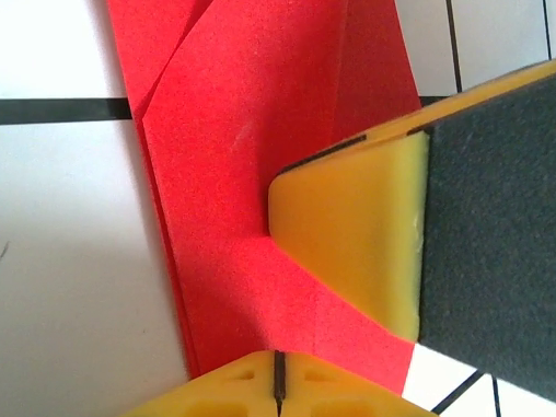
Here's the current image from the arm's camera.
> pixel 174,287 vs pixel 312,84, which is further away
pixel 312,84
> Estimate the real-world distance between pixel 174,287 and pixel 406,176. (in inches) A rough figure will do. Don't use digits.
two inches
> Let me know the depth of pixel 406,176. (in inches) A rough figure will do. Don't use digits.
three inches
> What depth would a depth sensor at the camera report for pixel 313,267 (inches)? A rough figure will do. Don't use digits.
three inches
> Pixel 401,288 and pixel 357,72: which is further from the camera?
pixel 357,72
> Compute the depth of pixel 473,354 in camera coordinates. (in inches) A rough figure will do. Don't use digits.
three inches
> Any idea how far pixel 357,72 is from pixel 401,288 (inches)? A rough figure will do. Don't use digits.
three inches
